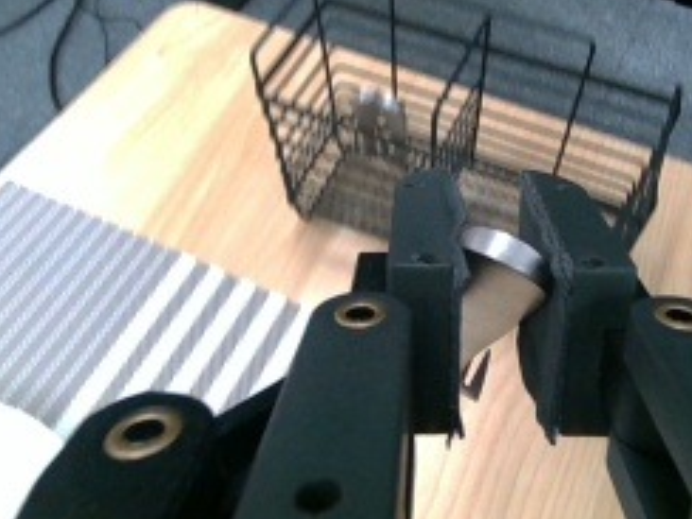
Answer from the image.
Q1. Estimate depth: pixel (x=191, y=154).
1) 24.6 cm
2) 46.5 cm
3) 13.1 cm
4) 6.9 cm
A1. 2

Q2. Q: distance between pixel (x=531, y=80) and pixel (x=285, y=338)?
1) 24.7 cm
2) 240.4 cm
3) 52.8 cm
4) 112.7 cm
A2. 4

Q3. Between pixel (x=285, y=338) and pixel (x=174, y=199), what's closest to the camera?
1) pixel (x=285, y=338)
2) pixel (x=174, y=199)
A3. 1

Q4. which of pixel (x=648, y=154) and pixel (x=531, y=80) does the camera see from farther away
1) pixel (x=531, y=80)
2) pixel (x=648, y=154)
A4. 1

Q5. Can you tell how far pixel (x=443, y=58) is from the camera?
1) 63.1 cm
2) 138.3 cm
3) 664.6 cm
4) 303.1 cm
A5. 2

